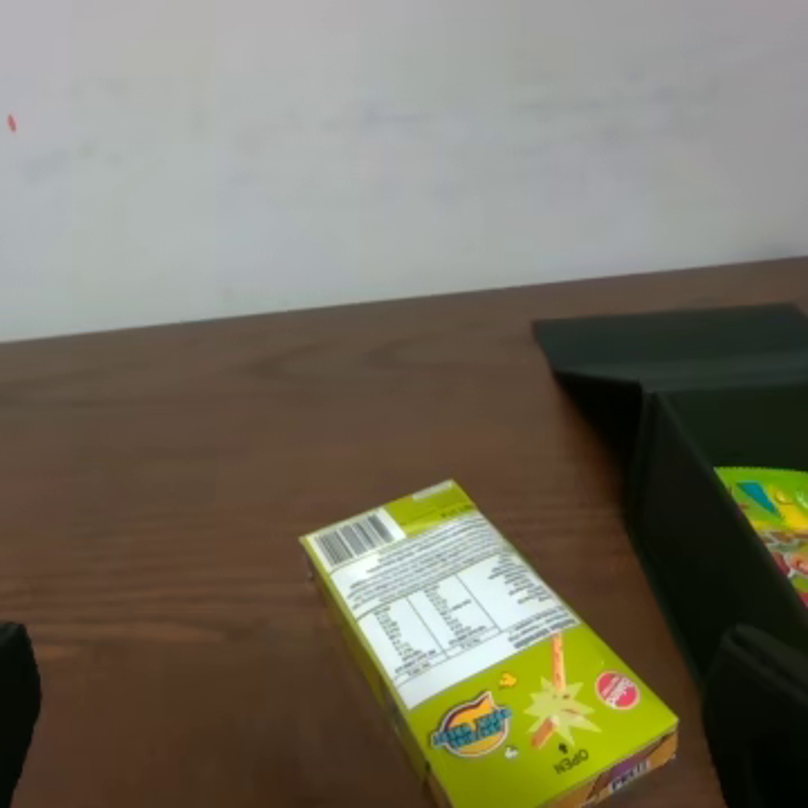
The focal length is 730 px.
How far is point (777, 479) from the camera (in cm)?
33.5
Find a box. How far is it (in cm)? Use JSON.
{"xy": [530, 721], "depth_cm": 24.1}
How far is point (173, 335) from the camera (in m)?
0.594
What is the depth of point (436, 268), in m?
0.610
